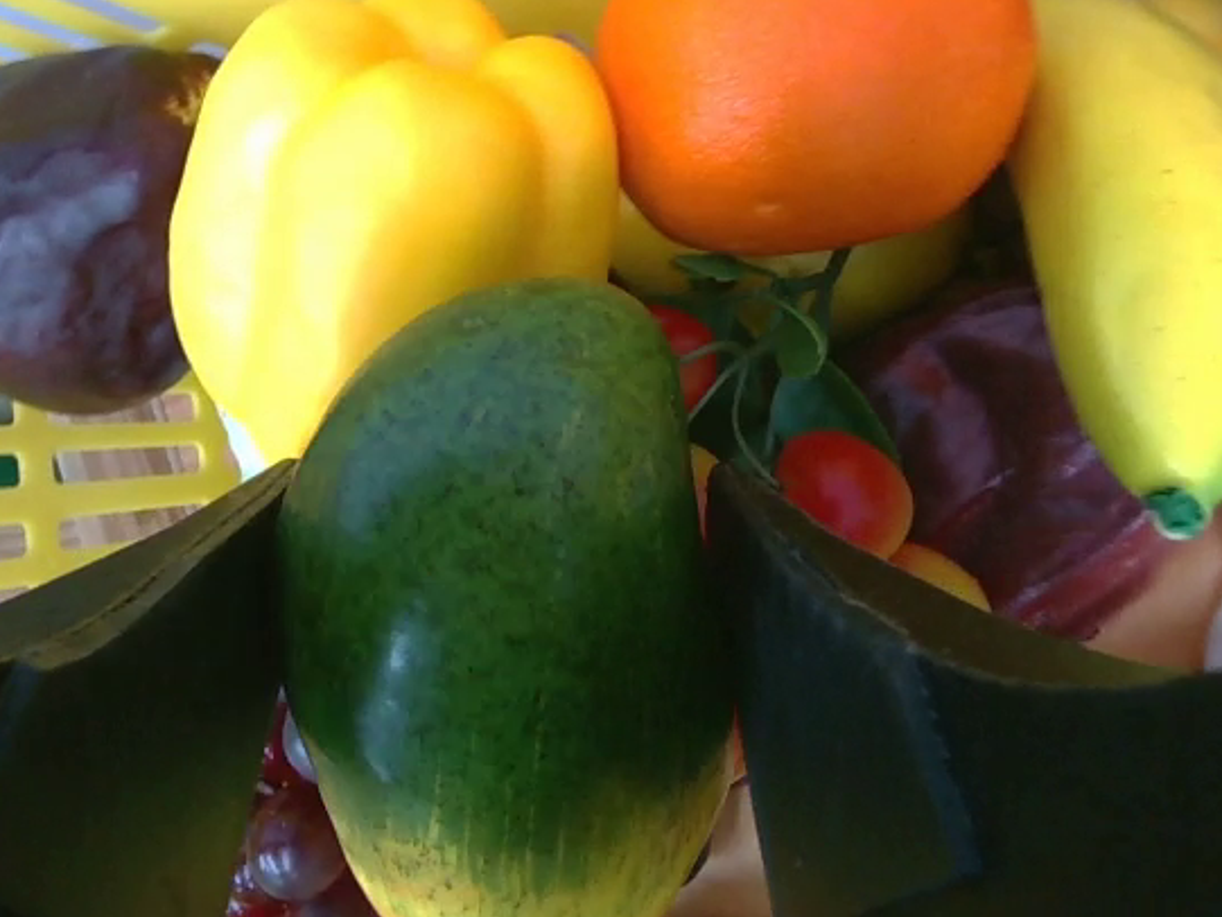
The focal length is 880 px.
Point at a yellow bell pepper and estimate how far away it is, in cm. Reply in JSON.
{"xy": [396, 156], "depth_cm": 12.2}
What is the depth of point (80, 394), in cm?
18.8
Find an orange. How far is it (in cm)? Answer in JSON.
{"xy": [816, 62], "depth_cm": 13.3}
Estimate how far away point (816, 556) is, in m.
0.10
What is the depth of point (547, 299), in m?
0.12
